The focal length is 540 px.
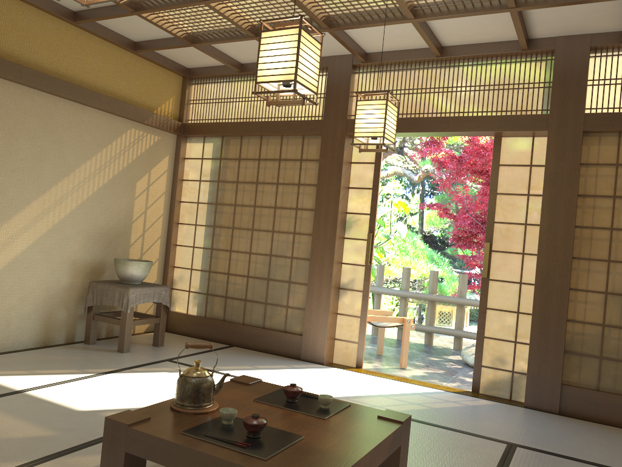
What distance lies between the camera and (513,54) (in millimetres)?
4560

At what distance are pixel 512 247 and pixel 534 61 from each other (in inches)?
61.5

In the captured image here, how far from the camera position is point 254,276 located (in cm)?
567

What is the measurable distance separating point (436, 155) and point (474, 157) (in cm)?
141

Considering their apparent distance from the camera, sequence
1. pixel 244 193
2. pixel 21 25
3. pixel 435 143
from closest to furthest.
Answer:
pixel 21 25 < pixel 244 193 < pixel 435 143

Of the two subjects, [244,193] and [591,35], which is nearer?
[591,35]

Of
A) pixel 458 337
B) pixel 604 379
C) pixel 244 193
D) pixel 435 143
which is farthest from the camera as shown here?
pixel 435 143

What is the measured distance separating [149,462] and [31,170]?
120 inches

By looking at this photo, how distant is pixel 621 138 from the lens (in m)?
4.18

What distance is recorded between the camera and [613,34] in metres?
4.17

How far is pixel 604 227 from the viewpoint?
4.20m

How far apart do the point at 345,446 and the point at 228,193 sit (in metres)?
4.07

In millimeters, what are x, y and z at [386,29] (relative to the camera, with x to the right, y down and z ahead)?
(637, -1717, 4539)

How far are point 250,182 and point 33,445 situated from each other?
3526 millimetres

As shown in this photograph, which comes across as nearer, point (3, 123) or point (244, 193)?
point (3, 123)

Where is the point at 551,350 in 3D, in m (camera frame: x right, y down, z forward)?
(1.89, 0.92, 4.24)

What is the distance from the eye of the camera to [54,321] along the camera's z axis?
493 centimetres

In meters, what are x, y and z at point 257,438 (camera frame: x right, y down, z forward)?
(-0.21, 0.82, 2.14)

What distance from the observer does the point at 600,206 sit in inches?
166

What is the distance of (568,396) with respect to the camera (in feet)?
13.8

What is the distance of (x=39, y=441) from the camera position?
276 cm

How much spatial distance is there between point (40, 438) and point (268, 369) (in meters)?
2.20

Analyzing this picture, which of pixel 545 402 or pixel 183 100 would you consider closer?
pixel 545 402
